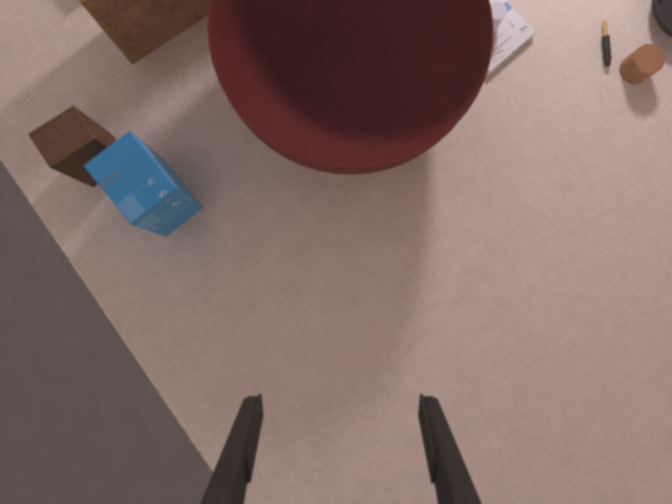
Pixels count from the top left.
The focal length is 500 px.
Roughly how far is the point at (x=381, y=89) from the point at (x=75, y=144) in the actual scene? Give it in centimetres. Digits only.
30.3
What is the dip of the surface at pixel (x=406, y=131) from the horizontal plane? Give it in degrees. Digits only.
44
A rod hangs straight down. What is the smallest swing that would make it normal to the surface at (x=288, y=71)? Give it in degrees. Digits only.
35
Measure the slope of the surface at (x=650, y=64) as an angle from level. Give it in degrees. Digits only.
0
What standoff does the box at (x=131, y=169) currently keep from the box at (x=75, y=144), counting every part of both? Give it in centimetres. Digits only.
1.9
